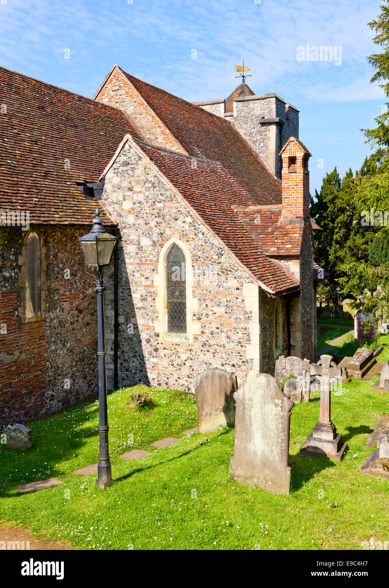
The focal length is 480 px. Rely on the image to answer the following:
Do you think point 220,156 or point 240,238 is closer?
point 240,238

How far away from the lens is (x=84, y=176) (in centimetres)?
1366

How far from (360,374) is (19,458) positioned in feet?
31.7

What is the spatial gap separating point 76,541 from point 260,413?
9.84 feet

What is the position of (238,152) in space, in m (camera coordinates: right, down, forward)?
(2.12, -6.86, 23.28)

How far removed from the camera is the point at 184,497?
6789mm

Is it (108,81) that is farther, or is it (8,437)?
(108,81)

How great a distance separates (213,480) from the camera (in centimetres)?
729

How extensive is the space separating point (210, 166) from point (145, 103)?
144 inches

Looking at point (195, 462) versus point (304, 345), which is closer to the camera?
point (195, 462)

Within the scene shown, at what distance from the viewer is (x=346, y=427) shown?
9.77 metres

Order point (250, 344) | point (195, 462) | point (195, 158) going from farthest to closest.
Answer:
point (195, 158) > point (250, 344) > point (195, 462)

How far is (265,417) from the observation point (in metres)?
7.04

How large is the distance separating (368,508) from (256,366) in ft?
17.3

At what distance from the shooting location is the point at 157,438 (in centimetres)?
996

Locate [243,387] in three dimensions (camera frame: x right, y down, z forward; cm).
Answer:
(75, 143, 734)

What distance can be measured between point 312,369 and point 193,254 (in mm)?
4136

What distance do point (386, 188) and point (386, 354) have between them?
6283 mm

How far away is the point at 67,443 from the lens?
9539 mm

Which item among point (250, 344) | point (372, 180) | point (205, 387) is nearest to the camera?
point (205, 387)

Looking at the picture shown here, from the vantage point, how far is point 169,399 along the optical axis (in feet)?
38.6

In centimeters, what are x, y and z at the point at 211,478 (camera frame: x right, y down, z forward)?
(26, 283, 737)

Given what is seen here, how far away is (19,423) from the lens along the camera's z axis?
1082 centimetres
